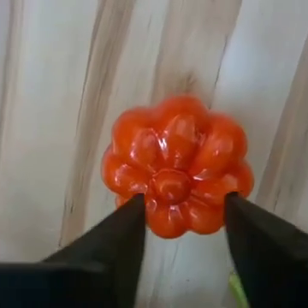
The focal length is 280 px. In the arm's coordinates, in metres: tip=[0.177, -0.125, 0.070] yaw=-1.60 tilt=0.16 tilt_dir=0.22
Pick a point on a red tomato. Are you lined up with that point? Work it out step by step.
Red tomato: at (175, 167)
Spot straight below the gripper: (184, 188)
Gap right in the image ≈ -0.005 m
Gap up in the image ≈ 0.010 m
Image right, in the arm's axes = (cos(yaw), sin(yaw)) = (cos(-1.60), sin(-1.60)) = (-0.029, -1.000)
Image up, in the arm's axes = (-sin(yaw), cos(yaw)) = (1.000, -0.029)
Move = gap right * image right + gap up * image up = -0.005 * (-0.029, -1.000) + 0.010 * (1.000, -0.029) = (0.010, 0.005) m
New position = tip + move = (0.177, -0.125) + (0.010, 0.005) = (0.187, -0.120) m
Distance to move = sqrt(0.010^2 + 0.005^2) = 0.011 m
Lined up (within 0.02 m)? 0.011 < 0.02, so yes
